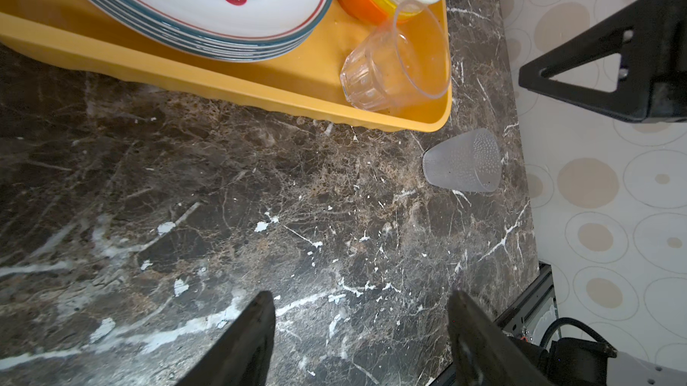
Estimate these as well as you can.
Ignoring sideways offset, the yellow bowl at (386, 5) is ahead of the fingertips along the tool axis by 21.8 cm.
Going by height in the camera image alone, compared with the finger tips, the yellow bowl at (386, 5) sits higher.
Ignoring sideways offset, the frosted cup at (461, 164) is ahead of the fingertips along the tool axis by 20.3 cm.
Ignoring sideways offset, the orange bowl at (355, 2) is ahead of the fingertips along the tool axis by 23.2 cm.
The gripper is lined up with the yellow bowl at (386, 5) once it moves 2.7 cm right and 10.3 cm up.
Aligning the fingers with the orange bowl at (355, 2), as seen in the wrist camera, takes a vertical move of 10.6 cm up.
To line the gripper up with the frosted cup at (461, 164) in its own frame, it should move 12.1 cm right and 5.0 cm down.
